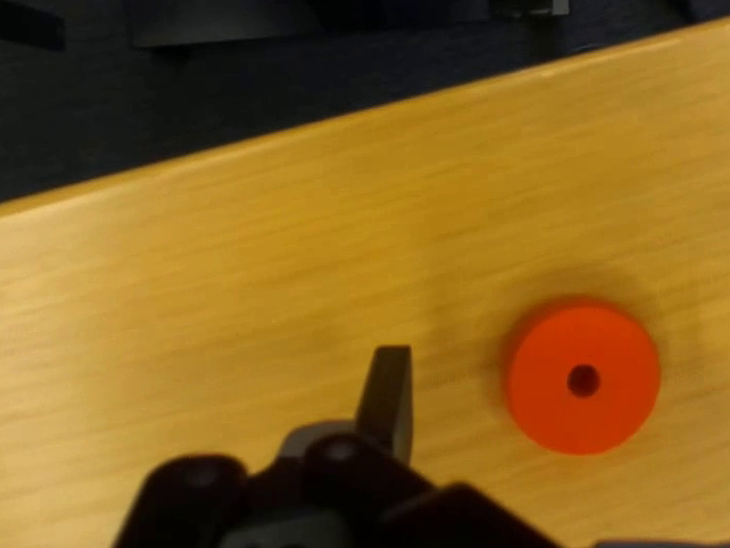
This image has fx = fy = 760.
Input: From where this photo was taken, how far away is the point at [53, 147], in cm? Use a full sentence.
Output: The distance between the lens and the point at [53, 147] is 120.1 centimeters.
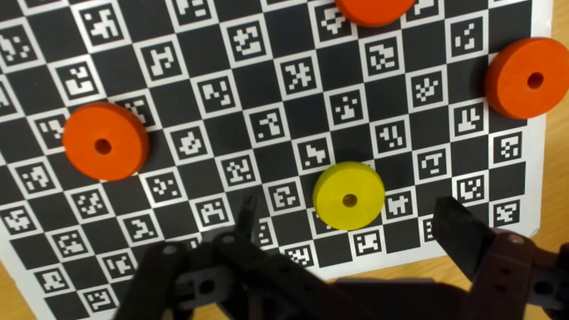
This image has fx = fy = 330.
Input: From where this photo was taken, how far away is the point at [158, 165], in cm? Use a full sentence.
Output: The distance between the lens and the point at [158, 165] is 16.5 centimeters.
